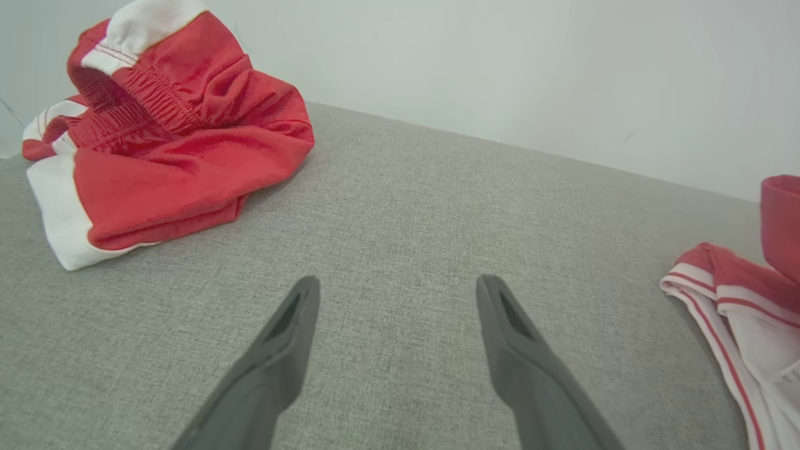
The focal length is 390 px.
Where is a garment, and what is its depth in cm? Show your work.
Location: (180, 133)
Edge pixels: (38, 203), (251, 67)
Span in the image = sqrt((251 - 38)**2 + (203 - 67)**2) = 253 px
Real span ~ 14.7 cm
Depth = focal length * real span / span in the image = 390 * 14.7 / 253 = 22.7 cm
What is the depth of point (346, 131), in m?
0.37
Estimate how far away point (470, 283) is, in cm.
22.1
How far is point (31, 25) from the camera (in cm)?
56.5
